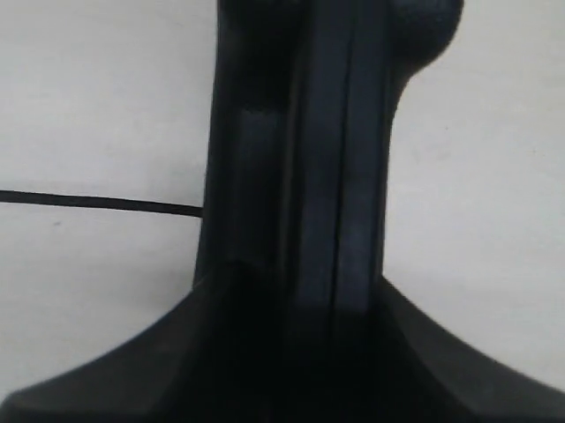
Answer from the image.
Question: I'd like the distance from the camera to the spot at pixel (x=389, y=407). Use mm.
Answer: The spot at pixel (x=389, y=407) sits about 80 millimetres away.

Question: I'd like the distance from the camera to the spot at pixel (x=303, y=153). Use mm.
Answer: The spot at pixel (x=303, y=153) sits about 99 millimetres away.

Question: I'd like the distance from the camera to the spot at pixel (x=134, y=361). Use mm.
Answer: The spot at pixel (x=134, y=361) sits about 68 millimetres away.

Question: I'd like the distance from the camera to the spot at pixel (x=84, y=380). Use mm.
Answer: The spot at pixel (x=84, y=380) sits about 62 millimetres away.

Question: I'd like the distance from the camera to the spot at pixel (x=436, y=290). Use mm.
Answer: The spot at pixel (x=436, y=290) sits about 273 millimetres away.

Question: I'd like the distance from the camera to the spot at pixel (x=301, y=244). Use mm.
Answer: The spot at pixel (x=301, y=244) sits about 95 millimetres away.

